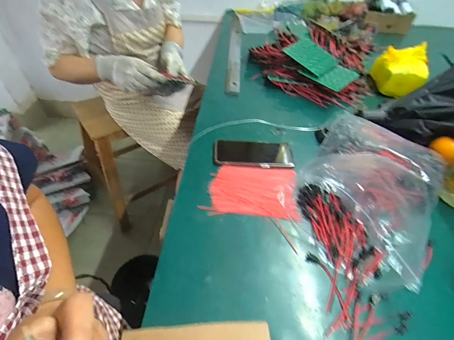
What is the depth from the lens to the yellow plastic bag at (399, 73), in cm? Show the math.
Edge pixels: (369, 71), (429, 71)
Real size parallel to the image plane ≈ 16.9 cm
Size in the image = 429 - 369 = 60 px
Focal length ≈ 250 px
Depth = focal length · real size / size in the image = 250 · 16.9 / 60 = 70.4 cm
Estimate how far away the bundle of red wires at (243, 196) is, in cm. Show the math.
Edge pixels: (198, 207), (299, 215)
Real size parallel to the image plane ≈ 18.5 cm
Size in the image = √((299 - 198)² + (215 - 207)²) = 101 px
Depth = focal length · real size / size in the image = 250 · 18.5 / 101 = 45.8 cm
